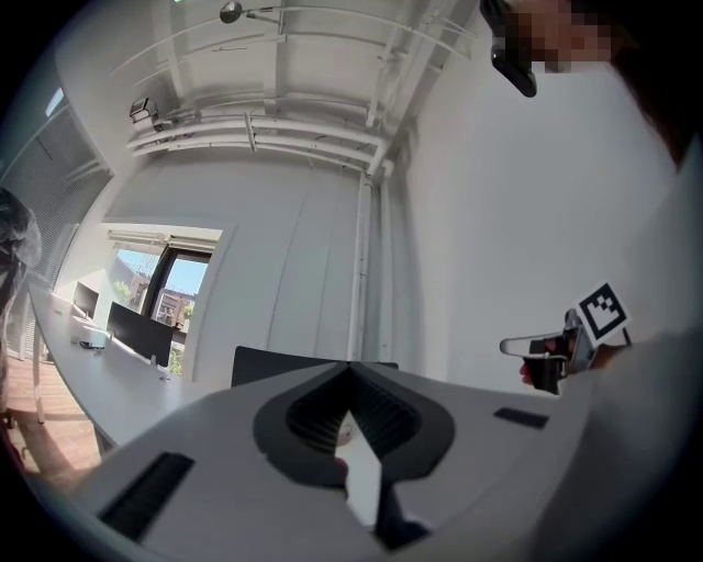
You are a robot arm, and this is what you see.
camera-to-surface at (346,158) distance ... 153.2 centimeters.
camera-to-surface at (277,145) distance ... 131.8 centimeters.
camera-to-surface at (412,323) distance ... 119.9 centimeters.
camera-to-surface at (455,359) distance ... 74.7 centimeters.
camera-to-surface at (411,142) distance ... 158.3 centimeters.
